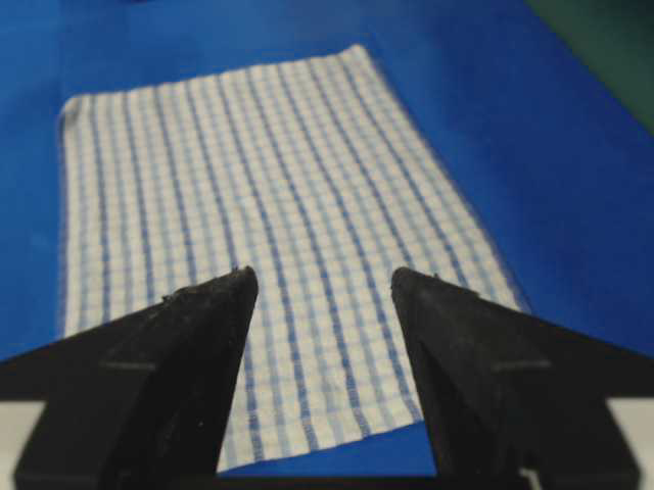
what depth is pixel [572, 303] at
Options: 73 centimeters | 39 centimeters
39 centimeters

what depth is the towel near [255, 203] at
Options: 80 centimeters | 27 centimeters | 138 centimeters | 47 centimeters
47 centimeters

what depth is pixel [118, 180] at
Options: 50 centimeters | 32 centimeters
50 centimeters

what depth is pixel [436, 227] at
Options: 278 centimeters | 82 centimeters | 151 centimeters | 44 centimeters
44 centimeters

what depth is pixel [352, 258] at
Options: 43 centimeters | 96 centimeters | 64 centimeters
43 centimeters

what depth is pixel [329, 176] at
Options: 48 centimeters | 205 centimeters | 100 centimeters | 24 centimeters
48 centimeters

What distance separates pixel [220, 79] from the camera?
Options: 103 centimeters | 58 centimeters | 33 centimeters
58 centimeters

